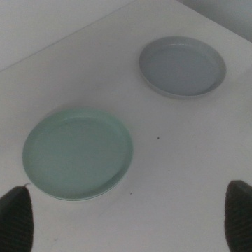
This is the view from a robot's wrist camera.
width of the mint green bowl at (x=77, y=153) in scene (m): 0.190
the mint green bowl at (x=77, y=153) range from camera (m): 0.570
